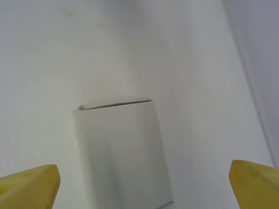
Q1. Am I, at my fingertips, closer than 10 centimetres to the paper box @ (122, 148)? (Y/N)
A1. N.

